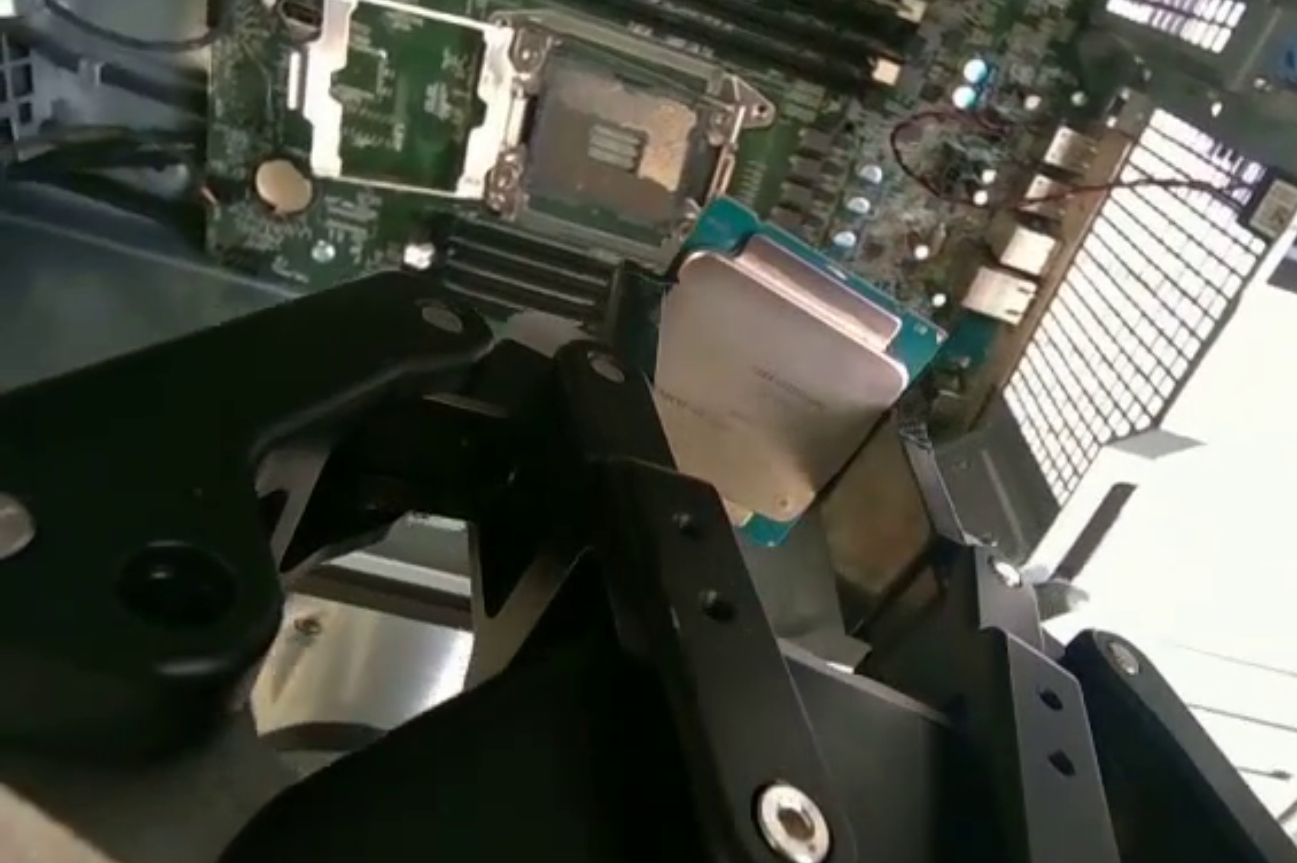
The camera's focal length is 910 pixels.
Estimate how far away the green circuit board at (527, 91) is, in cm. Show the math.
Actual size ≈ 31.8 cm
Edge pixels: (212, 91), (1114, 91)
Size in the image = 1114 − 212 = 902 px
Depth = focal length × actual size ÷ size in the image = 910 × 31.8 ÷ 902 = 32.1 cm
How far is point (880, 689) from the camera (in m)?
0.09
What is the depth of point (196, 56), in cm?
33.2
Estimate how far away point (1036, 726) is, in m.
0.09
